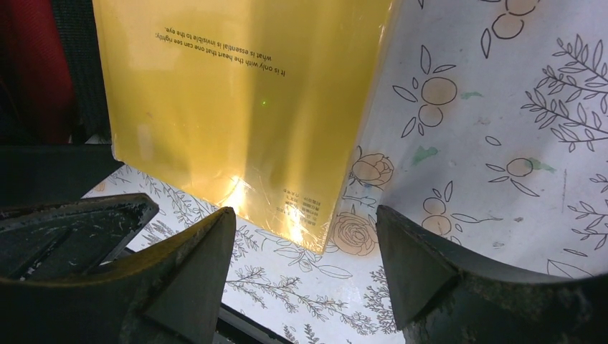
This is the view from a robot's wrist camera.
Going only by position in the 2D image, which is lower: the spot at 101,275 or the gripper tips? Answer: In the 2D image, the spot at 101,275 appears lower than the gripper tips.
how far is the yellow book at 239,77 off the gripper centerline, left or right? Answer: It comes to 2.9 centimetres left.
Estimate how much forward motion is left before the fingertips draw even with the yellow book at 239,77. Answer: 3.8 centimetres forward.
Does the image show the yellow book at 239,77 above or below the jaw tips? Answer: The yellow book at 239,77 appears above the jaw tips in the image.
